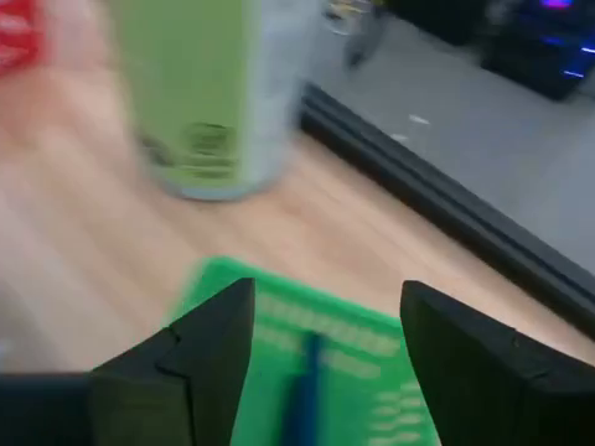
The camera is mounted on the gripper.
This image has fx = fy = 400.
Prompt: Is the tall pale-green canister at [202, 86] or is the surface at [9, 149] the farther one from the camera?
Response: the surface at [9, 149]

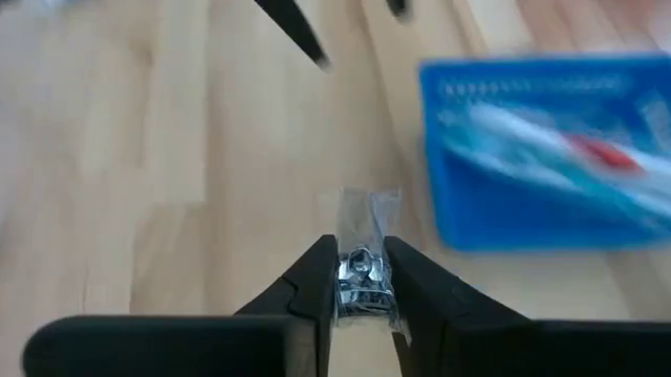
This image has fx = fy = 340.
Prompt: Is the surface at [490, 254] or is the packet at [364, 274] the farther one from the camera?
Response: the surface at [490, 254]

